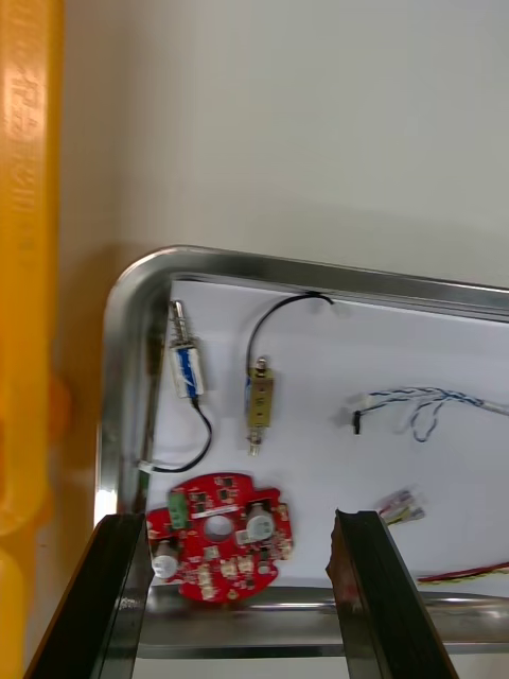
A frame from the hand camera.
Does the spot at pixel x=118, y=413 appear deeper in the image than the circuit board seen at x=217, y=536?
No.
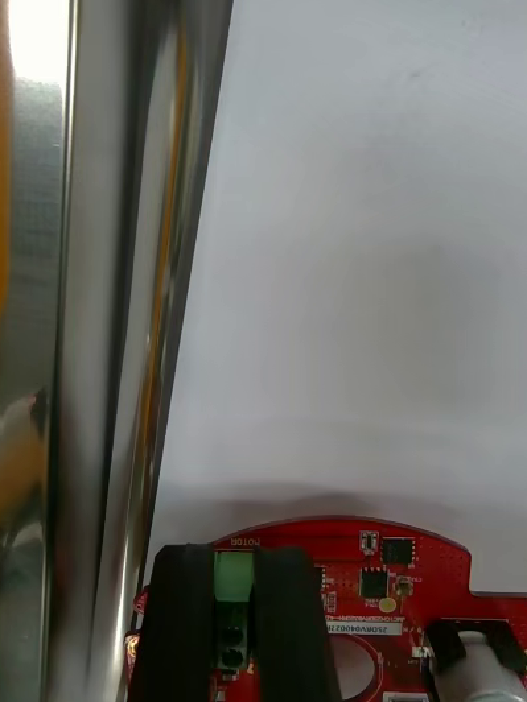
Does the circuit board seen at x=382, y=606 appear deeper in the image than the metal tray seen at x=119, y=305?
Yes.
